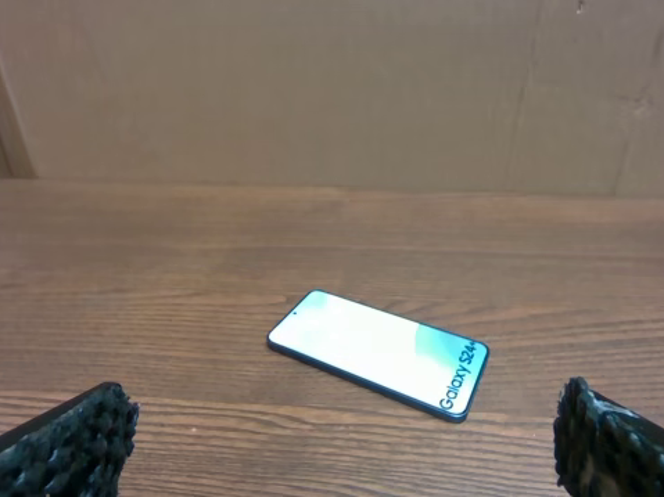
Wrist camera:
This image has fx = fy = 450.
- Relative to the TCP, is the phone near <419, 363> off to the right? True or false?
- True.
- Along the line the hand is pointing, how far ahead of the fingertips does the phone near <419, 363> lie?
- About 7.3 in.
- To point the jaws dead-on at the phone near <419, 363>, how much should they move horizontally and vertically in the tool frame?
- Right: 2.0 in, down: 5.8 in.
